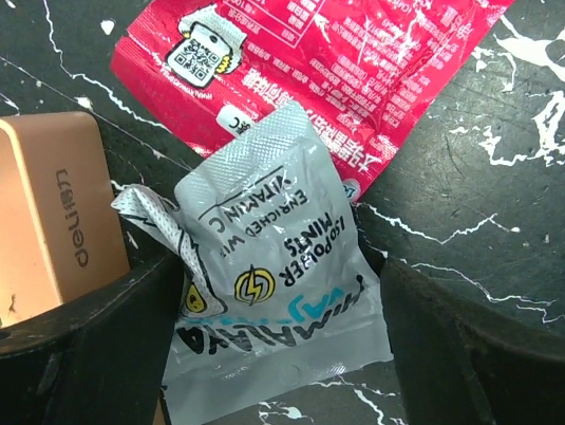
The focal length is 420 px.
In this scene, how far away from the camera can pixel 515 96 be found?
5.19 inches

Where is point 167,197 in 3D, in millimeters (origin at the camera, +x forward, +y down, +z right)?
(151, -6, -42)

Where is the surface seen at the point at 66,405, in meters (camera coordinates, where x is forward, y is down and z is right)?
(0.072, 0.034, -0.038)

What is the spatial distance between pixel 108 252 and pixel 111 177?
0.027 metres

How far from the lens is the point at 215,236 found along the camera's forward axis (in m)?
0.117

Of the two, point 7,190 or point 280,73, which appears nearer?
point 280,73

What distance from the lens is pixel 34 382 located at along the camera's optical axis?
0.206 feet

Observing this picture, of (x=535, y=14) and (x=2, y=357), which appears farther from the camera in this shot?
(x=535, y=14)

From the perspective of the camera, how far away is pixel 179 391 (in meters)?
0.149

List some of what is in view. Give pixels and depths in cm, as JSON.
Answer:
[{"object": "organiser", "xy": [18, 210], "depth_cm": 15.4}, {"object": "red packet", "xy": [324, 52], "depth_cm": 12.4}, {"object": "table", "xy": [546, 168], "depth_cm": 13.7}]

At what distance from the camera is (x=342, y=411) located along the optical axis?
170 millimetres

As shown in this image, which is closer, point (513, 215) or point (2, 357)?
point (2, 357)

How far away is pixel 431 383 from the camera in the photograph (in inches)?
3.76

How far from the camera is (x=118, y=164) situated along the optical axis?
0.489 ft

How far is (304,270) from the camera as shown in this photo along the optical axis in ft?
0.407

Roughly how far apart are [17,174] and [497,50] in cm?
17.0

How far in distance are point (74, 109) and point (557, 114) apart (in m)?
0.163

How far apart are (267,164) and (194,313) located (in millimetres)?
53
